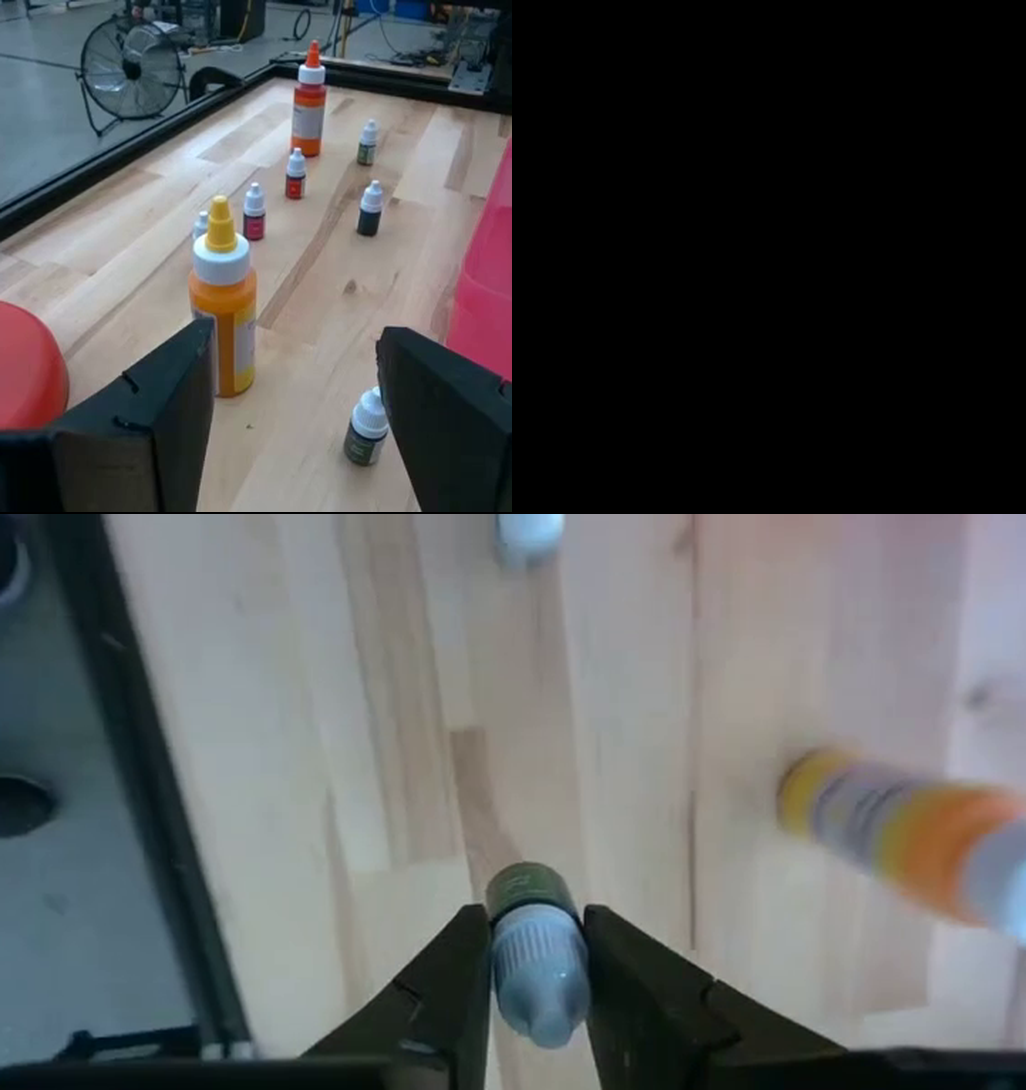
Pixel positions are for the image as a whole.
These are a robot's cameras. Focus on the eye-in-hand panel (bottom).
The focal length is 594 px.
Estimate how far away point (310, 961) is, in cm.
22.6
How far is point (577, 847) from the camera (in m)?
0.216
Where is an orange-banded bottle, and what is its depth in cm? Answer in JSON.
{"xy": [930, 851], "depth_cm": 14.8}
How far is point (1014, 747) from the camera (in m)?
0.210
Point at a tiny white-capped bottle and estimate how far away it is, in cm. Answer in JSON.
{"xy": [535, 959], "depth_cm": 9.1}
